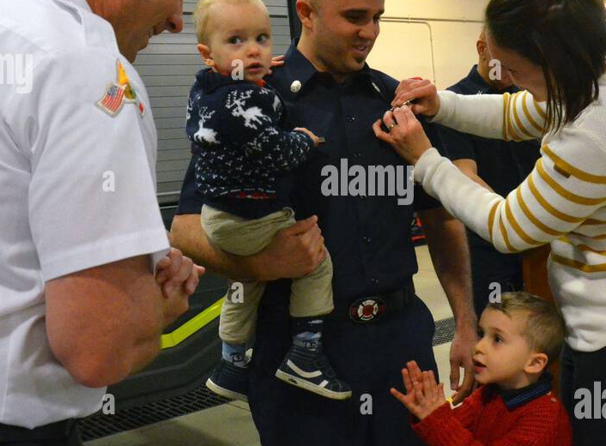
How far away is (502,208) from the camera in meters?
1.86

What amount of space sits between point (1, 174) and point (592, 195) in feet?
3.92

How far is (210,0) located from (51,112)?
4.03 ft

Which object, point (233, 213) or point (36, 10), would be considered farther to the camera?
point (233, 213)

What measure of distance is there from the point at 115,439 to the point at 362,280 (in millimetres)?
3491

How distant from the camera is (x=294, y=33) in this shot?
429cm

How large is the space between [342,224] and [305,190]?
0.13 metres

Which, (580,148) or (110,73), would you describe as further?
(580,148)

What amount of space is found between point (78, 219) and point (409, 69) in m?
11.1

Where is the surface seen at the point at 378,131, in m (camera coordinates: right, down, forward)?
(0.19, -0.23, 2.02)

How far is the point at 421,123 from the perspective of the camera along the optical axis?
211 cm

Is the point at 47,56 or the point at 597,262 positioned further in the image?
the point at 597,262

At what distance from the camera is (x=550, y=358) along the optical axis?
2096 mm

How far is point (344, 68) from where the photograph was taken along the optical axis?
6.79ft

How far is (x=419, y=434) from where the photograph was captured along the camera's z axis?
79.1 inches

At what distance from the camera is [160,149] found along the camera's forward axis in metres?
3.94

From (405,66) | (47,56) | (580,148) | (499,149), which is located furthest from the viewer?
(405,66)

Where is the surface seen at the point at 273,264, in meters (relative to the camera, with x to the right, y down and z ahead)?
(-0.07, 0.10, 1.95)

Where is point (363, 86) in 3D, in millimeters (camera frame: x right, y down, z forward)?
(160, -360, 2148)

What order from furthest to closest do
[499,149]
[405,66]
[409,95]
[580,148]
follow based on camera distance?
[405,66] → [499,149] → [409,95] → [580,148]

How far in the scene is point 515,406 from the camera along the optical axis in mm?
2096

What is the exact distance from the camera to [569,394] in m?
2.04

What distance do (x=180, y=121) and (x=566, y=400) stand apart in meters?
2.46
